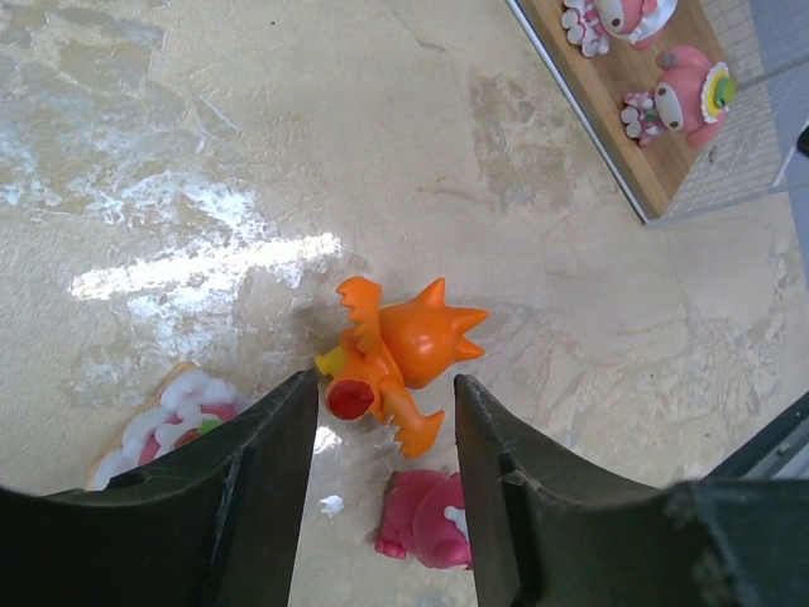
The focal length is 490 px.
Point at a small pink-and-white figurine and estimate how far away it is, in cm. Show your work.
Position in the image: (689, 100)
Opposite edges: (656, 83), (717, 133)
Size in the image = sqrt((717 - 656)**2 + (133 - 83)**2) = 79 px
Physical size ~ 4.7 cm
Distance = focal length * physical size / size in the image = 490 * 4.7 / 79 = 29.2 cm
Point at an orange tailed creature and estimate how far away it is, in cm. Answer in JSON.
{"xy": [400, 347], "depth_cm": 19.7}
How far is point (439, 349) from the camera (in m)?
0.20
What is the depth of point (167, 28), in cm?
19.2
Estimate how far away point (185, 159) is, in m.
0.19
